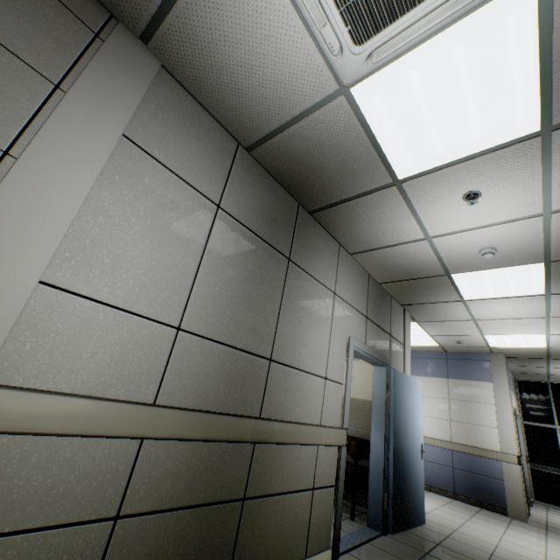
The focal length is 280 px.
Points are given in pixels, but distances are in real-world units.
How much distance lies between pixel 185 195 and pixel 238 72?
92cm

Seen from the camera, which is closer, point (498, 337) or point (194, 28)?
point (194, 28)

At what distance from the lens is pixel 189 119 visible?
2.12m

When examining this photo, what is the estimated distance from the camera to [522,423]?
843 centimetres

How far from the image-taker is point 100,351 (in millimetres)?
1482

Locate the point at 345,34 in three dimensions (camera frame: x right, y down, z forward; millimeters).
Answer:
(370, -1393, 1589)

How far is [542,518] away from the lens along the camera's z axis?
6082mm

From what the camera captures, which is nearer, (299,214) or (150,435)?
(150,435)

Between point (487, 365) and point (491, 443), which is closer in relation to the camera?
point (491, 443)

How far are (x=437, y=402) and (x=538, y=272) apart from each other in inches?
198

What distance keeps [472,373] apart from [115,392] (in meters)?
8.10

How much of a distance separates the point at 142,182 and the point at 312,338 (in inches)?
82.7

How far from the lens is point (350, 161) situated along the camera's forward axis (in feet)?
8.02

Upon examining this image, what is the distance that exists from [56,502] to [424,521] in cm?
500

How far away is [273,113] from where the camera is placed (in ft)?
7.09

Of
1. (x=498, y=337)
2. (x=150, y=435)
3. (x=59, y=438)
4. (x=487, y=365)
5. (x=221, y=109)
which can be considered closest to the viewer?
(x=59, y=438)

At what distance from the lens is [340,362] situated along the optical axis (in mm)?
3328

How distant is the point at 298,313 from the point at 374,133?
67.2 inches

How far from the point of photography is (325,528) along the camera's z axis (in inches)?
106

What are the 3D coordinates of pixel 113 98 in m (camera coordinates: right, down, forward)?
(-1.00, -1.09, 1.68)

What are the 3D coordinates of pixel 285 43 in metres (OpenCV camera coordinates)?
(0.04, -1.46, 1.73)

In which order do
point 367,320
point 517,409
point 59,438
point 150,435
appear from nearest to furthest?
point 59,438 → point 150,435 → point 367,320 → point 517,409

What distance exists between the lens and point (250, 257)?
2.42 metres
